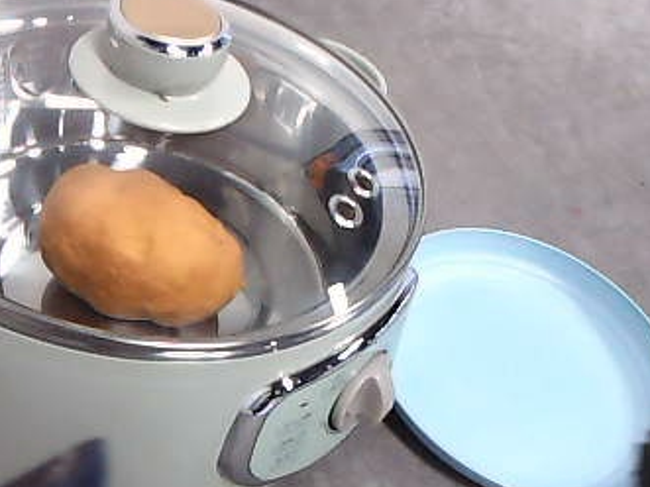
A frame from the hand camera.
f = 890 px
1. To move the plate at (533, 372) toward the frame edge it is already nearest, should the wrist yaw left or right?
Left
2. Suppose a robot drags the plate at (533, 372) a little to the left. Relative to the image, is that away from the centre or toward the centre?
Toward the centre
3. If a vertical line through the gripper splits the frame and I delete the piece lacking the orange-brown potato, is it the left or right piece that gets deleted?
Right
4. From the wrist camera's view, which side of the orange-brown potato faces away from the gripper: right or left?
Left
